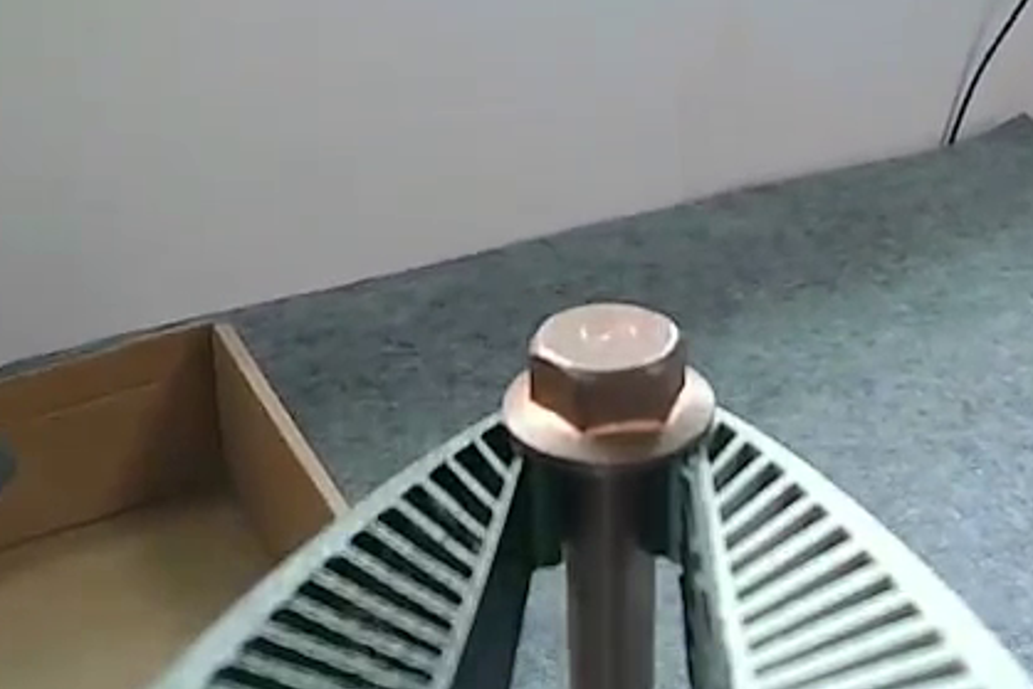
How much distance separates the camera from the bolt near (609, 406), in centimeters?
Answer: 11.1 centimeters
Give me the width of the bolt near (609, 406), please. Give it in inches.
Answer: 0.6 inches
